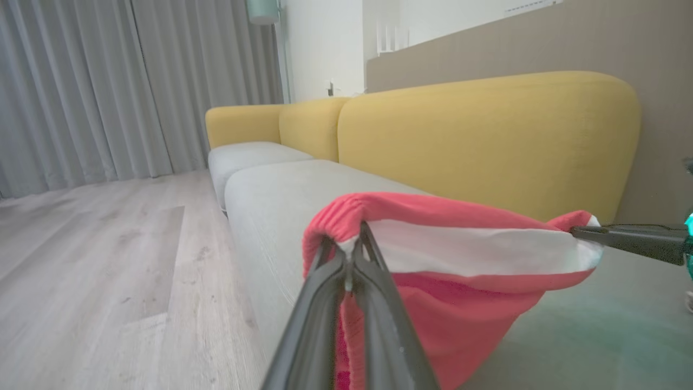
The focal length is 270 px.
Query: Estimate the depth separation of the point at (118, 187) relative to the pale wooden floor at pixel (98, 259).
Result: 1.25 meters
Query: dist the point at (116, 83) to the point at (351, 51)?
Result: 2.38 meters
